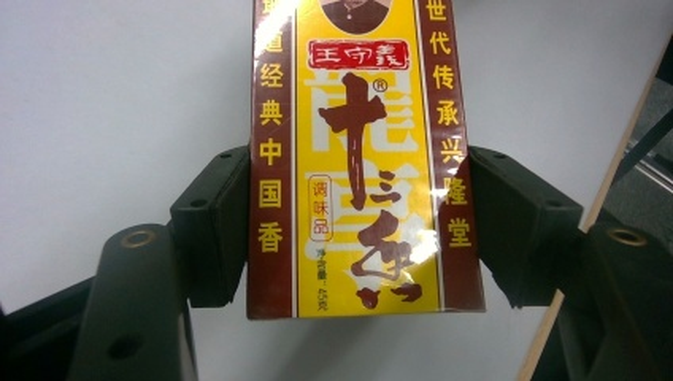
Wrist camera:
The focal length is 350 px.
The range from the camera to the spice box at (364, 159) is 8.0 centimetres.
The range from the camera to the surface at (453, 351) is 12.9 centimetres.
The range from the camera to the surface at (467, 167) is 8.2 centimetres.
The range from the camera to the surface at (186, 273) is 6.7 centimetres.
